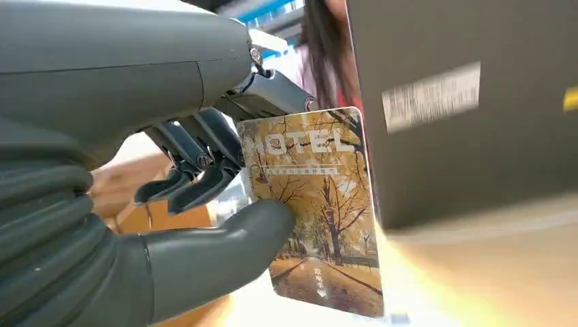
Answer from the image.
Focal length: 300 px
Q1. Need to know how much deeper the spot at pixel column 390, row 152 is than the spot at pixel column 369, row 55.
A1. 4.0 cm

Q2. Judging from the image, how far is the spot at pixel column 369, row 55 from the spot at pixel column 390, row 152?
A2. 8.0 cm

